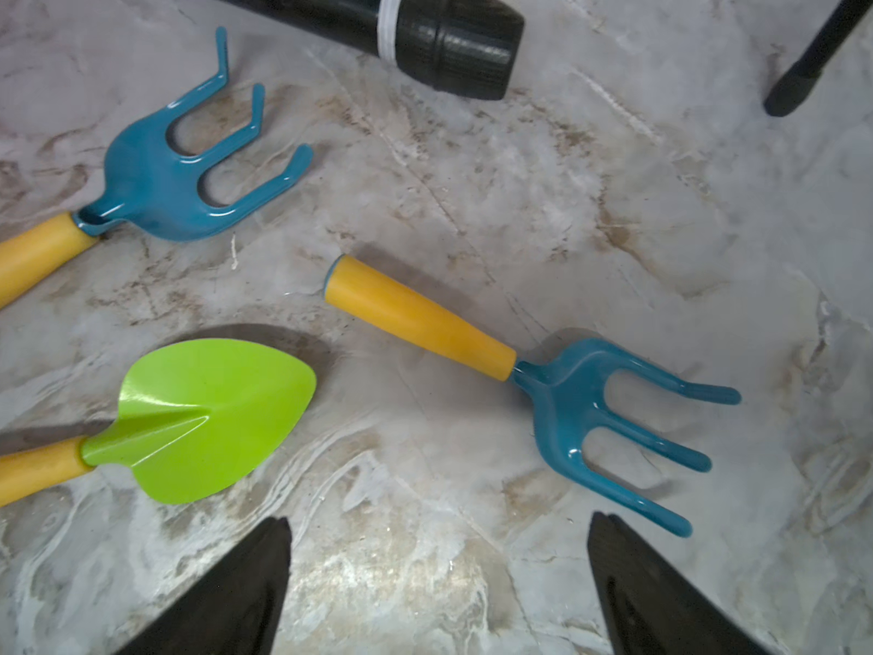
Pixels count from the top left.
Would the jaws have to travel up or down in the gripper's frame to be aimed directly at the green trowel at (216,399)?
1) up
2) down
2
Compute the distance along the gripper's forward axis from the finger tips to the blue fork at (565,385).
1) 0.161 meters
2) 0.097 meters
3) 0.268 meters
2
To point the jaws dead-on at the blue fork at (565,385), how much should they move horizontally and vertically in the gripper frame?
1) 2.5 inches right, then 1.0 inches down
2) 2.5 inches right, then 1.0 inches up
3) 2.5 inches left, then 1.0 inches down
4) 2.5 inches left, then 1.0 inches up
1
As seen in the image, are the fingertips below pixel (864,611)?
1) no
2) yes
1
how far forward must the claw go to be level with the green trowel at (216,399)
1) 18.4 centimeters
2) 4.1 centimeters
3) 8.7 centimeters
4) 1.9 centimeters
3
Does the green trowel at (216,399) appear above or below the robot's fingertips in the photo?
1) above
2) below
1
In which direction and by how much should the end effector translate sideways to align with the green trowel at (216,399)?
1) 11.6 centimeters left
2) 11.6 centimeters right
1
